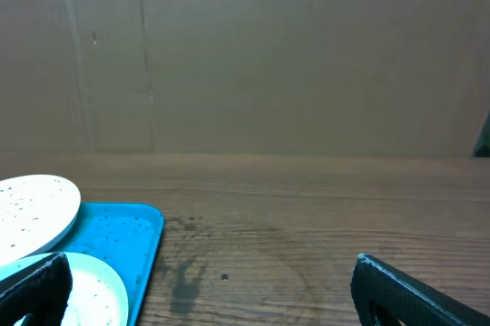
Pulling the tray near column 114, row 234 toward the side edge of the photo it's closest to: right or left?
left
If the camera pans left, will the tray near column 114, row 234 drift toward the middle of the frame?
yes
